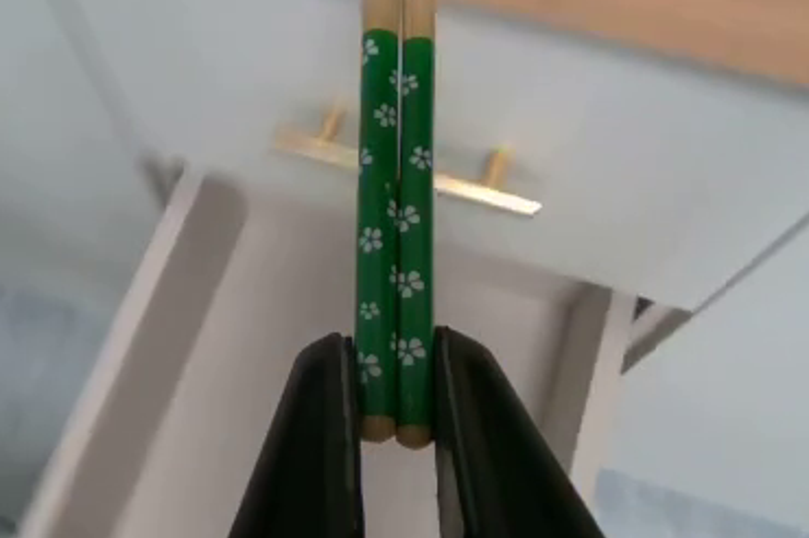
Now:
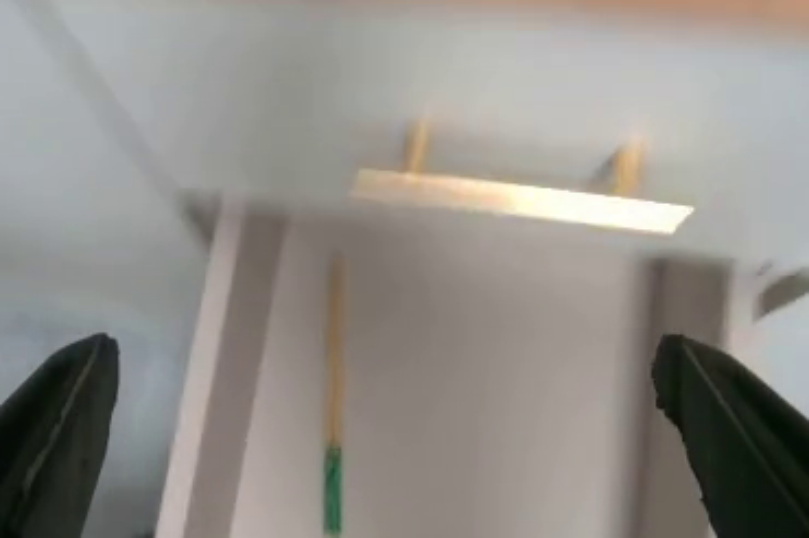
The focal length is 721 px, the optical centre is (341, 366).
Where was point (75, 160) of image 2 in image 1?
[62, 108]
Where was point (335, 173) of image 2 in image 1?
[273, 150]
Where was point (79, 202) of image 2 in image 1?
[62, 155]
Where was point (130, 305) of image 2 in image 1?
[99, 285]
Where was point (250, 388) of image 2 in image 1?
[185, 356]
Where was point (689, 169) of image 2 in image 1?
[551, 180]
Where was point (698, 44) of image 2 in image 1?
[532, 52]
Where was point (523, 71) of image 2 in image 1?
hidden
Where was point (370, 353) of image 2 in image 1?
[300, 347]
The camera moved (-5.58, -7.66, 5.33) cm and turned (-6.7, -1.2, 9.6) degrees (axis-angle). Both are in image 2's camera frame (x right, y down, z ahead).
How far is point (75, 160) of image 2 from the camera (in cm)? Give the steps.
Match in image 1: (62, 108)
Lens distortion: small
Corrected for the turn = (62, 108) rotated by (6.7, 1.2, -9.6) degrees = (19, 64)
Parallax in y = 64 - 160 = -96 px
Pixels from centre = 64 - 366 = -302 px
Depth = (focal length · move down - pixels from centre · move ahead) / parallax = (721 · (-7.66) - (-302) · 5.33) / (-96) = (-5522.86 - (-1609.66)) / (-96) = -3913.2 / (-96) = 40.8 cm
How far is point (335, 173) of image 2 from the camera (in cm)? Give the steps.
Match in image 1: (273, 150)
Lens distortion: small
Corrected for the turn = (273, 150) rotated by (6.7, 1.2, -9.6) degrees = (242, 69)
Parallax in y = 69 - 173 = -104 px
Pixels from centre = 69 - 366 = -297 px
Depth = (focal length · move down - pixels from centre · move ahead) / parallax = (721 · (-7.66) - (-297) · 5.33) / (-104) = (-5522.86 - (-1583.01)) / (-104) = -3939.85 / (-104) = 37.9 cm
